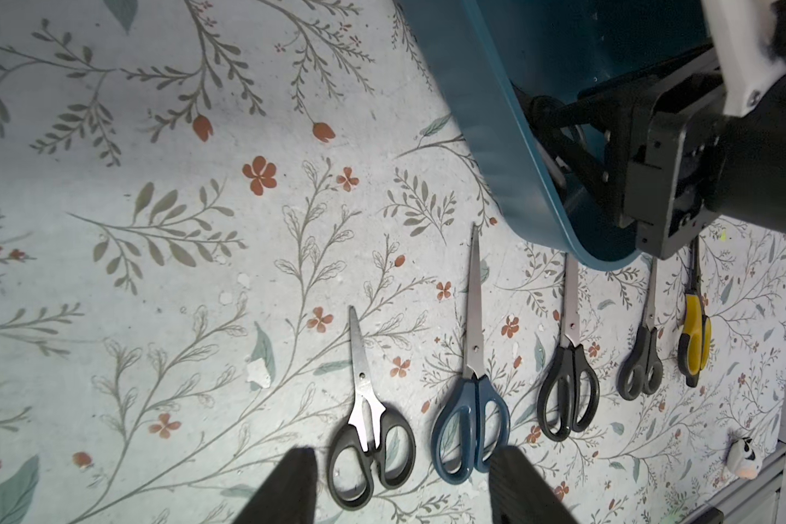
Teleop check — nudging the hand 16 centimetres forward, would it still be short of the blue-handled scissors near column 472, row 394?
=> no
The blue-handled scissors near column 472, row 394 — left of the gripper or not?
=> no
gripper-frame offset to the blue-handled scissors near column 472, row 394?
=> right by 4.0 centimetres; down by 10.0 centimetres; forward by 11.9 centimetres
